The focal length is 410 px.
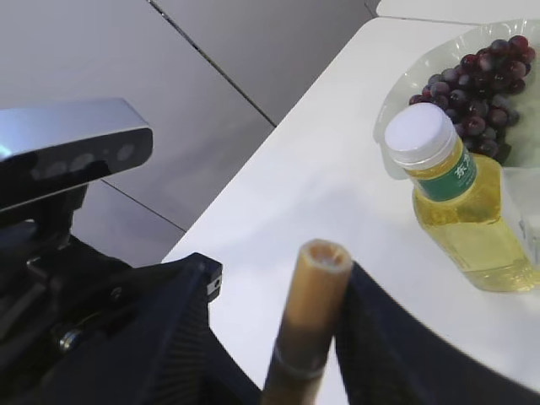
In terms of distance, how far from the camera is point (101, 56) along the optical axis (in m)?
0.937

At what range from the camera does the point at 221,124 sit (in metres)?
1.140

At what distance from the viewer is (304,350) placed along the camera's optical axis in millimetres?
100

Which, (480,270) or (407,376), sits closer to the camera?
(407,376)

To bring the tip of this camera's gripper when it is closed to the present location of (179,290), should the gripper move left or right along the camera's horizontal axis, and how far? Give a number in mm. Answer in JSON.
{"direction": "left", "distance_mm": 21}

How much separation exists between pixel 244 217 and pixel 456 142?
45.2cm

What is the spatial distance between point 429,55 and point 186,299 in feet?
1.672

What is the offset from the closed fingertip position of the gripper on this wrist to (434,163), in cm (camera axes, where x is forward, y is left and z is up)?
(13.9, -10.4, 4.0)

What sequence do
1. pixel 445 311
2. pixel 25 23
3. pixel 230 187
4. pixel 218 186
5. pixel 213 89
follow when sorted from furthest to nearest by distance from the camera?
pixel 218 186
pixel 213 89
pixel 25 23
pixel 230 187
pixel 445 311

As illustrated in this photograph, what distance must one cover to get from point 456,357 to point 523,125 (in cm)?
45.3

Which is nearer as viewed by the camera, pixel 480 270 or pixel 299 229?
pixel 480 270

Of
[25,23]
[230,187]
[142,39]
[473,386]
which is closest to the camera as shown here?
[473,386]

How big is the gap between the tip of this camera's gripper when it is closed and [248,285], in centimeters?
47.6

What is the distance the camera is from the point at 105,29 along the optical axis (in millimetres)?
916

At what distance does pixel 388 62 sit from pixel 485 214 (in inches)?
16.82

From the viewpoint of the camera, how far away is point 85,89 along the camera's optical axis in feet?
3.128

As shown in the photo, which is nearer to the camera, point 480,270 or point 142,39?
point 480,270

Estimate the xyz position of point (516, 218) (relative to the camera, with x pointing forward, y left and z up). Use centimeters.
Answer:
(30.4, -17.9, -2.4)

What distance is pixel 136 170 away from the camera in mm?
1102

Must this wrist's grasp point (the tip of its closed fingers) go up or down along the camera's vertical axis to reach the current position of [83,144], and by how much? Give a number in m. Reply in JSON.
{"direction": "up", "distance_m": 0.040}

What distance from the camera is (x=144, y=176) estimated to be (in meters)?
1.123

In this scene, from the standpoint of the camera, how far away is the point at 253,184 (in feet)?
2.330

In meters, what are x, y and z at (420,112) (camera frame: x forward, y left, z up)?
(0.264, -0.094, 0.047)

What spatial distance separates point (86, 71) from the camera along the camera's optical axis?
937 millimetres

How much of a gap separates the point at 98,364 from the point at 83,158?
0.327 feet

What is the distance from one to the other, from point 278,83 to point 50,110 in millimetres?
1050

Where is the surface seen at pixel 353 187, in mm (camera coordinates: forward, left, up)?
(554, -109, -2)
